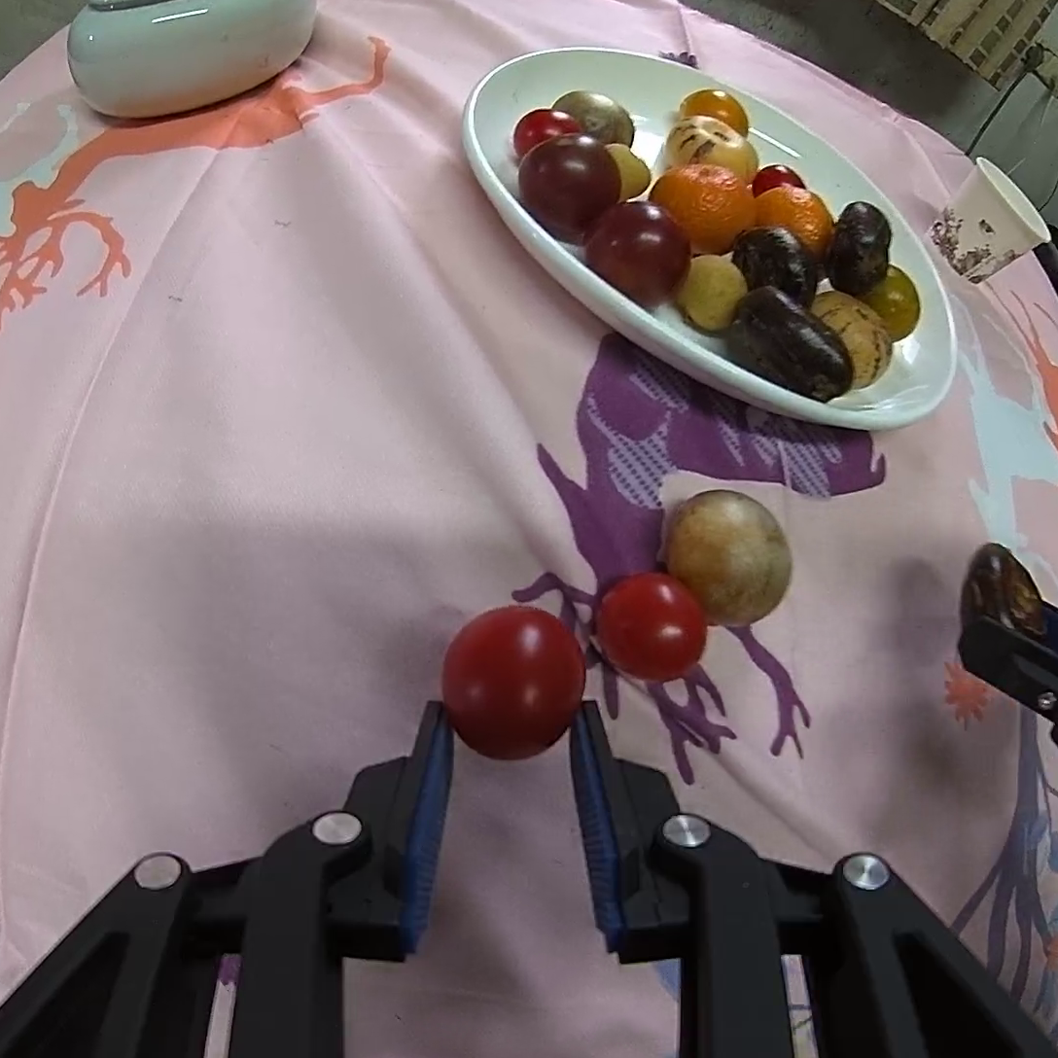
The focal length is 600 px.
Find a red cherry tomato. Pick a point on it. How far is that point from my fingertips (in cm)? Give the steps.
Where the fingertips would meet: at (507, 721), depth: about 13.1 cm
Red cherry tomato: at (511, 669), depth: about 10.9 cm
Forward = object depth - fingertip depth = 10.9 - 13.1 = -2.2 cm
Right of the fingertips: about 0.1 cm
Down from the fingertips: about -1.6 cm
Straight-line distance = sqrt(forward^2 + right^2 + down^2) = sqrt((-2.2)^2 + 0.1^2 + (-1.6)^2) = 2.7 cm
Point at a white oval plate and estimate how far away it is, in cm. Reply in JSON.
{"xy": [652, 86], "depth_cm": 25.0}
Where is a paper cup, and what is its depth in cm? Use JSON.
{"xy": [975, 248], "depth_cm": 26.4}
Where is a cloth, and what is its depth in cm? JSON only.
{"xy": [155, 449], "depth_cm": 15.7}
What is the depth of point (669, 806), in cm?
8.6
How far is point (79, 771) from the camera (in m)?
0.128
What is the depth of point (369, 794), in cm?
9.0
